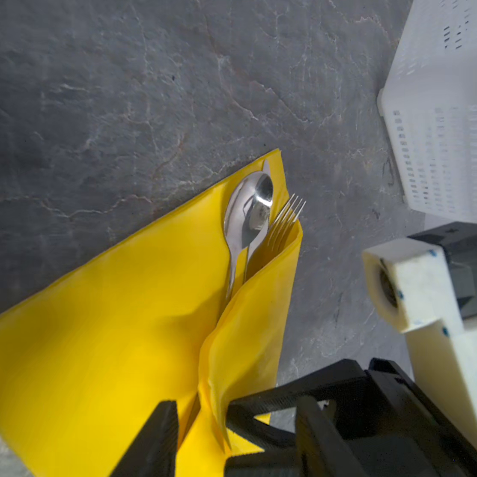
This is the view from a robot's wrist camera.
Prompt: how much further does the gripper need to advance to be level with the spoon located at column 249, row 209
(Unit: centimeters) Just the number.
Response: 10.8

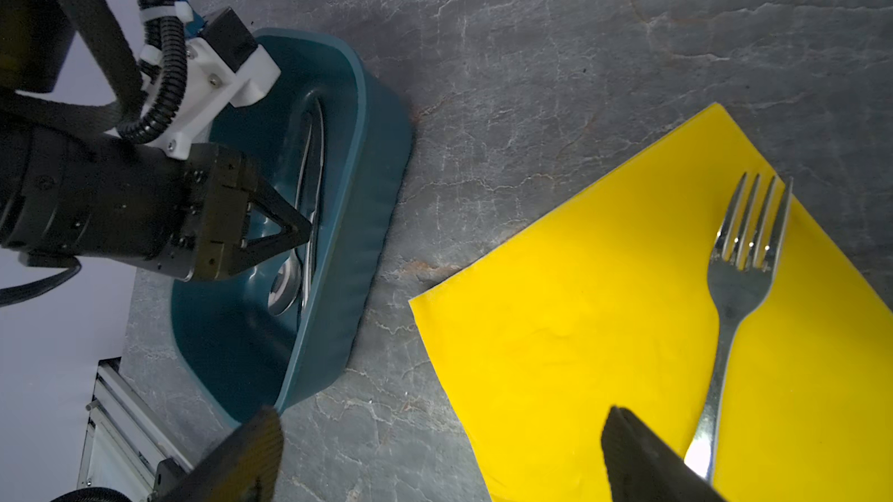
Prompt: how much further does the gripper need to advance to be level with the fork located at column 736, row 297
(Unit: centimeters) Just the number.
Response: 7.0

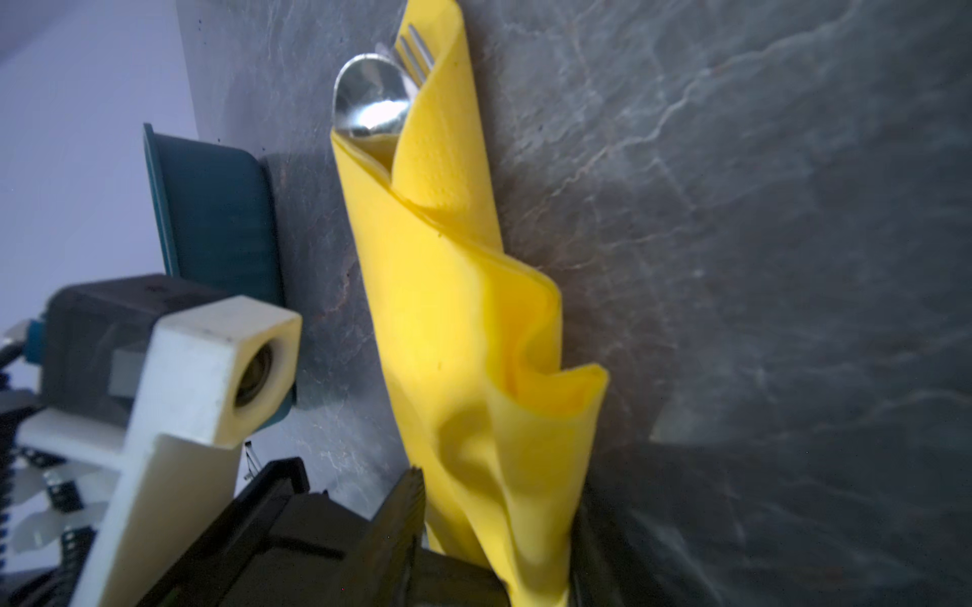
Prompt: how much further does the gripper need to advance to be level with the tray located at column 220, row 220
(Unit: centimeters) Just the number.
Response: 17.6

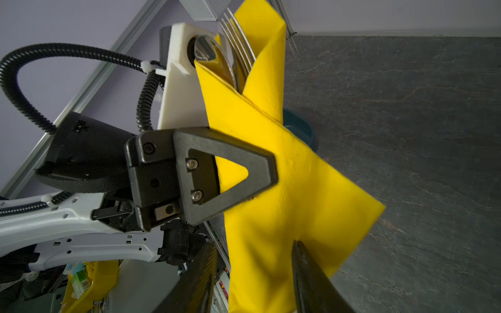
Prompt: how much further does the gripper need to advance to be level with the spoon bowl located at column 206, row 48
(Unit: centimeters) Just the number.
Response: 7.0

